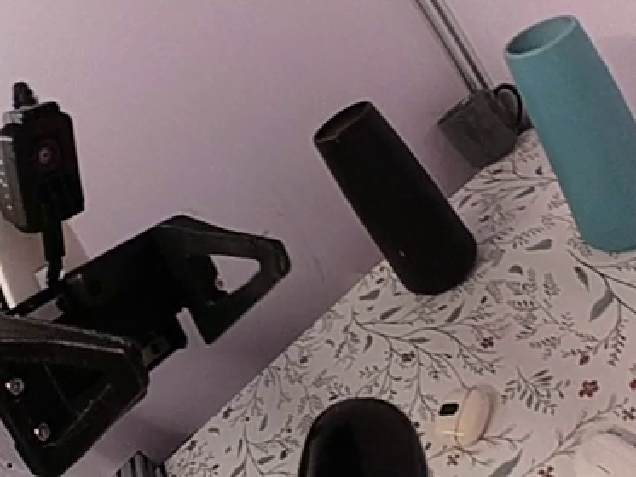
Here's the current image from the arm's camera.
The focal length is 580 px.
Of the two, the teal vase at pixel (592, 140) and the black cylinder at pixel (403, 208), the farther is the black cylinder.
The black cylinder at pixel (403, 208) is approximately 8.6 cm in width.
